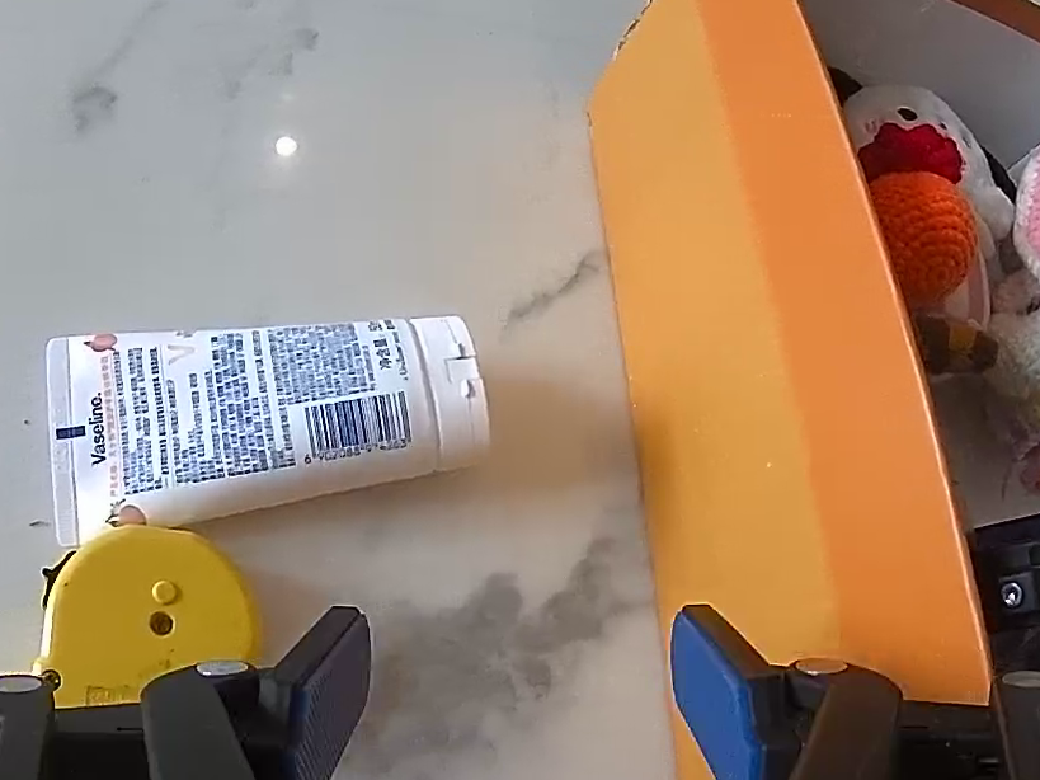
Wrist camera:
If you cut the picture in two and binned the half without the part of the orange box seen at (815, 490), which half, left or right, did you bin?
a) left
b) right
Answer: a)
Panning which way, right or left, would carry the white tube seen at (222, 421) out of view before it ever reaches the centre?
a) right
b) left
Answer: a)
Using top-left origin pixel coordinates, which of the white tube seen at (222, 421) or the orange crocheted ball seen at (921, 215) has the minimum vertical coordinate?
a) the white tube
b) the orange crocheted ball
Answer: b)
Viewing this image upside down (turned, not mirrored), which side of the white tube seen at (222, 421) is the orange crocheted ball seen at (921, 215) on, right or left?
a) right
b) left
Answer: b)
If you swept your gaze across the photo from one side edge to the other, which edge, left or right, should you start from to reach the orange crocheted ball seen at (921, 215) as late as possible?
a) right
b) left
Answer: b)
